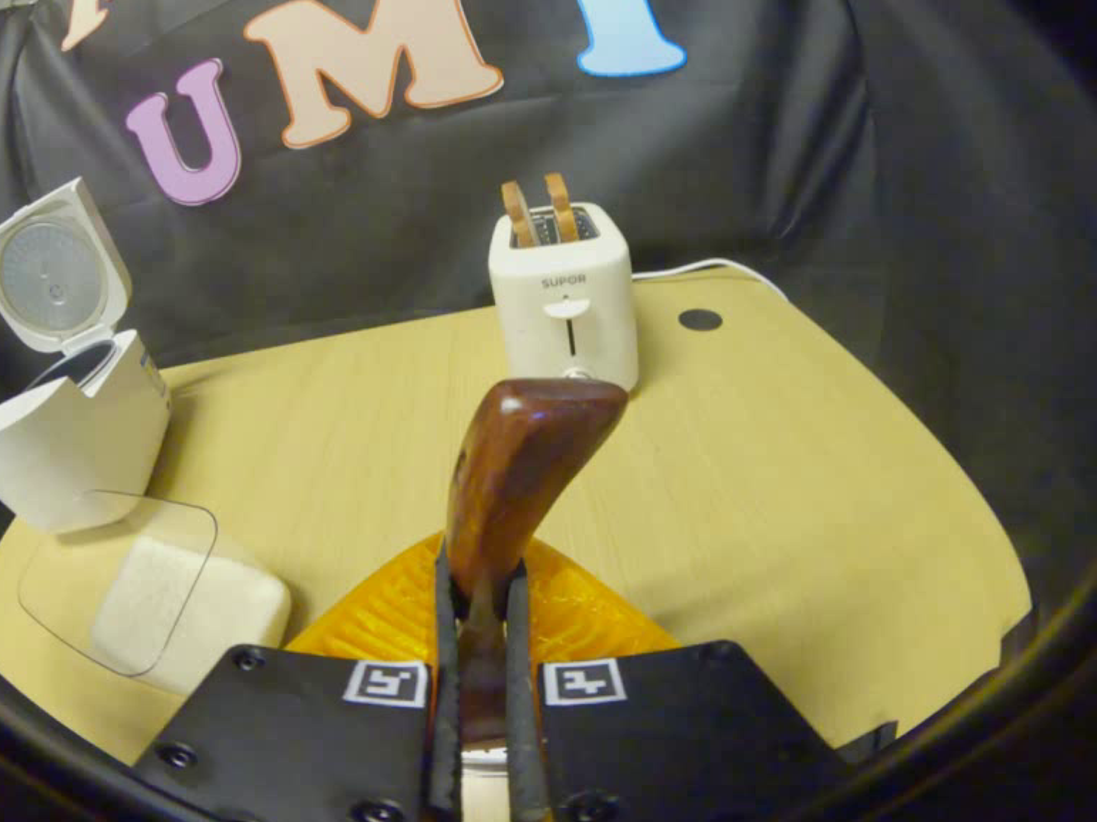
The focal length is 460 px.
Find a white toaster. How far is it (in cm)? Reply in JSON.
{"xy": [564, 285], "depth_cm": 37.4}
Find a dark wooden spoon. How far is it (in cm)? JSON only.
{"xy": [518, 470], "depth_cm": 8.4}
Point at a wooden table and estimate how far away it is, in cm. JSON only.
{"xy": [824, 498], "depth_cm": 27.4}
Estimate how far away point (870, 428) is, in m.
0.315
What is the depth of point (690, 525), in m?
0.295
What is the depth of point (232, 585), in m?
0.270
